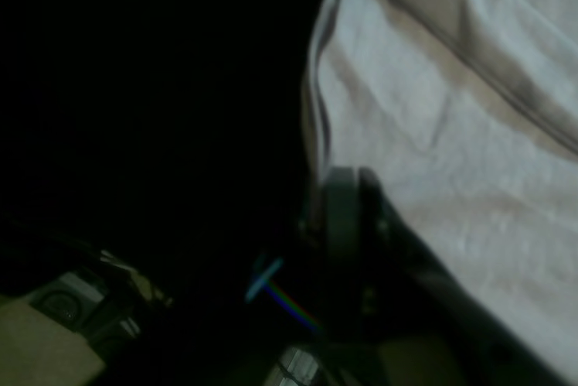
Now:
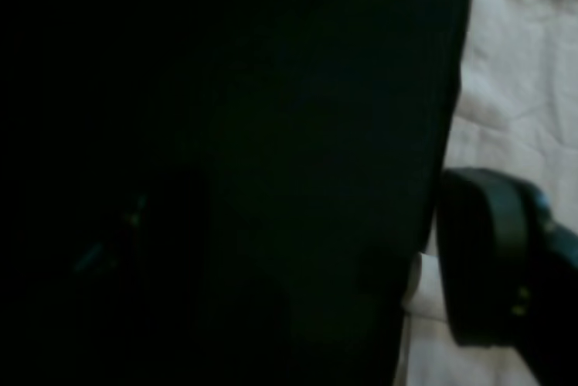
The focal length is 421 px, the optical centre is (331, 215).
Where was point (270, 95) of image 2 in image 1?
out of view
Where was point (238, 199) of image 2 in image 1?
out of view
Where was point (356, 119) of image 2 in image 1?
out of view
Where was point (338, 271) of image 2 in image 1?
out of view
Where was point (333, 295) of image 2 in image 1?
out of view
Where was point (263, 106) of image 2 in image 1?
out of view
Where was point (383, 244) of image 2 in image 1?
out of view
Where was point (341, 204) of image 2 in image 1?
out of view
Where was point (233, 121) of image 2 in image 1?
out of view
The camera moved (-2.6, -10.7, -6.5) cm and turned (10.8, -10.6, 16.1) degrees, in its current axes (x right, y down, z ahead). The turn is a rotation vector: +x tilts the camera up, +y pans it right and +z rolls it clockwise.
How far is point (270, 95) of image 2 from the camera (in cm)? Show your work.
In image 1: out of view, so can't triangulate
Estimated depth ≈ 21.9 cm
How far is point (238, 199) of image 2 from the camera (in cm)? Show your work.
In image 1: out of view, so can't triangulate
Estimated depth ≈ 21.2 cm
